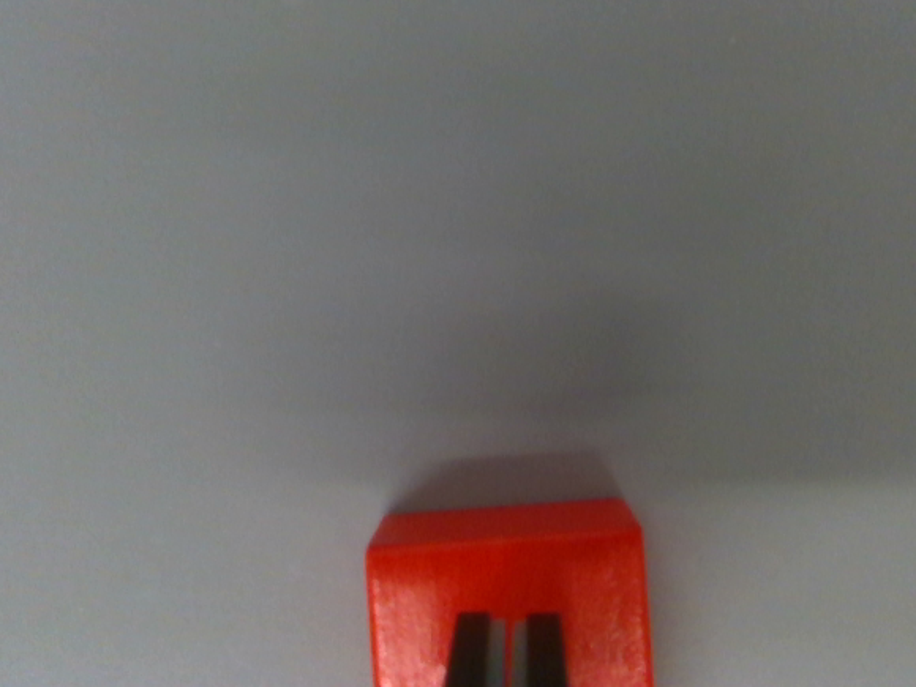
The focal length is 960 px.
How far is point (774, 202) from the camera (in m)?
0.171
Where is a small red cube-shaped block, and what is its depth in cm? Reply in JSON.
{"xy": [566, 559], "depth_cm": 15.2}
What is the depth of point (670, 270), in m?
0.171
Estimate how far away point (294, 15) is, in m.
0.166
